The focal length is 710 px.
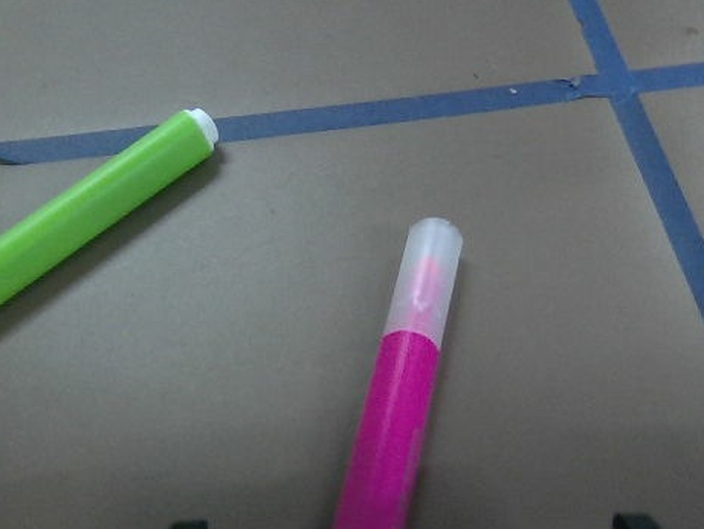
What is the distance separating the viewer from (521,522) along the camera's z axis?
0.169m

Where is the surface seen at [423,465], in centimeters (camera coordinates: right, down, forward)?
(1.8, 5.0, 17.6)

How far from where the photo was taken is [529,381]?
0.613 ft

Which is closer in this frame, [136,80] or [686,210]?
[686,210]

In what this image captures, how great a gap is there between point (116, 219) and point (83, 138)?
0.039 meters

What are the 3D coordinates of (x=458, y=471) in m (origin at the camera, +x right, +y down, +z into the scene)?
(0.027, 0.051, 0.175)

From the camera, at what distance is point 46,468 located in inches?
7.00

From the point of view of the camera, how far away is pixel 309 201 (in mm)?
217

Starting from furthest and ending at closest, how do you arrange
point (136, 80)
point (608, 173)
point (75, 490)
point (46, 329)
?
point (136, 80), point (608, 173), point (46, 329), point (75, 490)

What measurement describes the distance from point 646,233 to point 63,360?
17.0cm

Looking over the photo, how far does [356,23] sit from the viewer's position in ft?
0.838

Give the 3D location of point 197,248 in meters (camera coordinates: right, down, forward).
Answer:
(-0.045, -0.005, 0.210)

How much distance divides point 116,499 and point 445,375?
89 mm

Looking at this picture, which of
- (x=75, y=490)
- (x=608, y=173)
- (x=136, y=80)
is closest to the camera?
(x=75, y=490)

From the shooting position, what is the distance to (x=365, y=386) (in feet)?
0.614

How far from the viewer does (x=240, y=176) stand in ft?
0.730

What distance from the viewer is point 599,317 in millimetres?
196

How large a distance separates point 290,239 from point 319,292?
0.020 meters

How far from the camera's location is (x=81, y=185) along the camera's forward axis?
0.666 ft

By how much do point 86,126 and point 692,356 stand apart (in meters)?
0.196

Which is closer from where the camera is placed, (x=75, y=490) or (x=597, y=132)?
(x=75, y=490)

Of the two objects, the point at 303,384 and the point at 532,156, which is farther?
the point at 532,156

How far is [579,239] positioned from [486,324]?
0.132 ft
